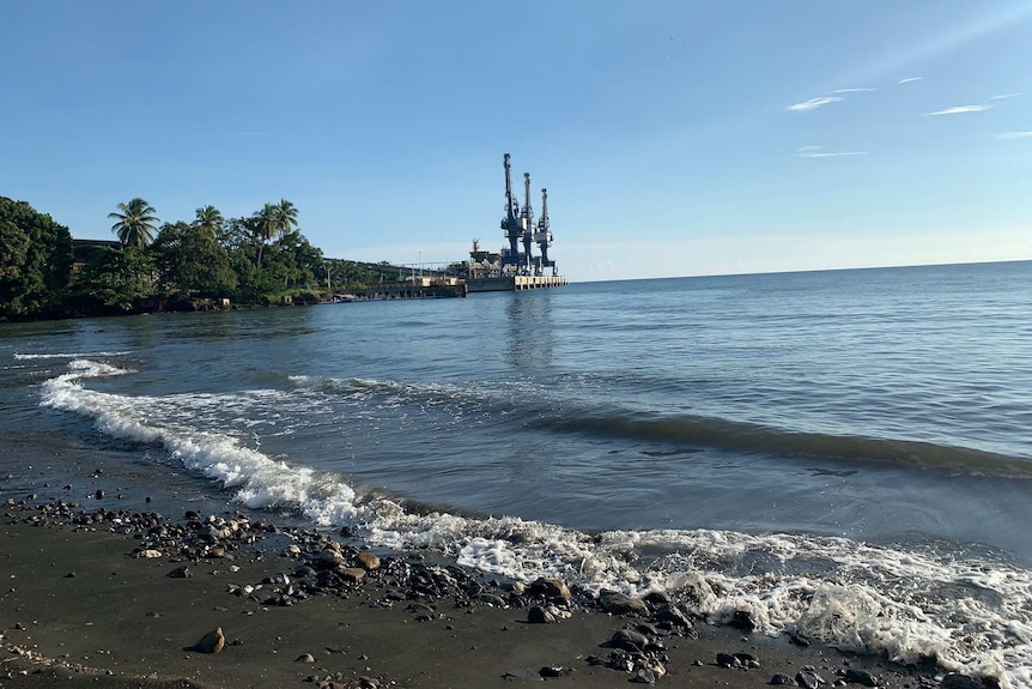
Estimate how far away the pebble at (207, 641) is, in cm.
488.3
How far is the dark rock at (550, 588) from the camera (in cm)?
590.0
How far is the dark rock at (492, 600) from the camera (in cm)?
575.8
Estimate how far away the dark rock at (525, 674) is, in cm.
454.7
